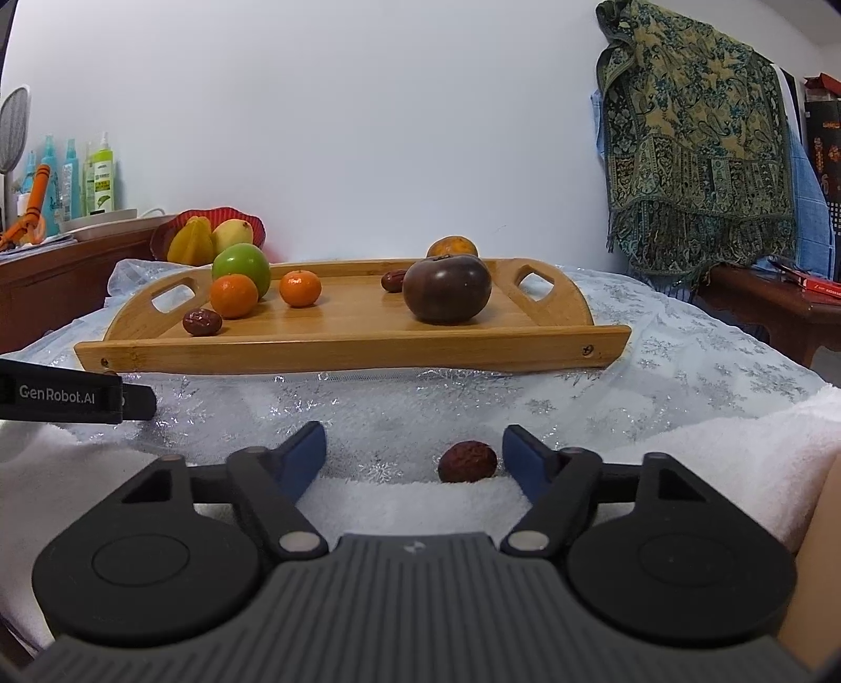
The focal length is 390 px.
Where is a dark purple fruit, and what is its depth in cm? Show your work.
Pixel: (445, 290)
Edges: (402, 291), (491, 287)
Size in pixels = √((491 − 402)² + (291 − 287)²) = 89 px
Physical size ≈ 6.3 cm
Distance = focal length × physical size ÷ size in pixels = 390 × 6.3 ÷ 89 = 27.6 cm
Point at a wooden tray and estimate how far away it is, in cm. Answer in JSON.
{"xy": [319, 340], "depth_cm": 20.9}
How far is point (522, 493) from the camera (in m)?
0.112
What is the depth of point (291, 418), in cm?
18.6
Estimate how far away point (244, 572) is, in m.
0.046
